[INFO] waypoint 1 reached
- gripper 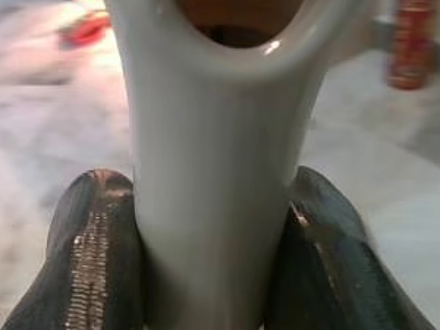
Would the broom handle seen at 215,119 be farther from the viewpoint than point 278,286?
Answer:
no
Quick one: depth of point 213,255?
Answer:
3.0 inches
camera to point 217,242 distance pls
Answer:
2.9 inches
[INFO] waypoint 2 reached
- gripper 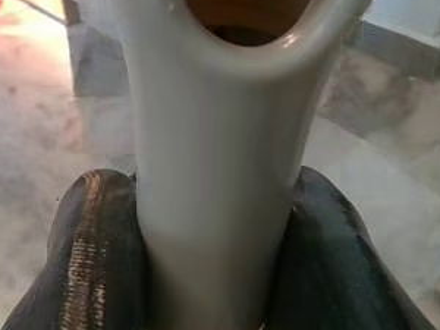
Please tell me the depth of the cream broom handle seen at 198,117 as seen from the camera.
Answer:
2.5 inches
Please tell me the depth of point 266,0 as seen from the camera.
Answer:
2.6 inches
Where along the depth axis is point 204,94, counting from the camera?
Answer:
2.5 inches
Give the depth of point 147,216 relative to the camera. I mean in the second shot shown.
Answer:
3.0 inches
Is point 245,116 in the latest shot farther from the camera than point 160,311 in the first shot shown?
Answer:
no
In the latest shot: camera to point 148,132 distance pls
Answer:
2.7 inches
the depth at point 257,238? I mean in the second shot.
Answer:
3.0 inches
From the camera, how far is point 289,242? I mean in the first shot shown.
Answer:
3.1 inches
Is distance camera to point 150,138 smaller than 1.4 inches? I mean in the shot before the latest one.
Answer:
no
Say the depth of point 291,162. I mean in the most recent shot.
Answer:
2.8 inches
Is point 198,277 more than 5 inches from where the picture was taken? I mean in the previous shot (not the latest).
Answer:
no
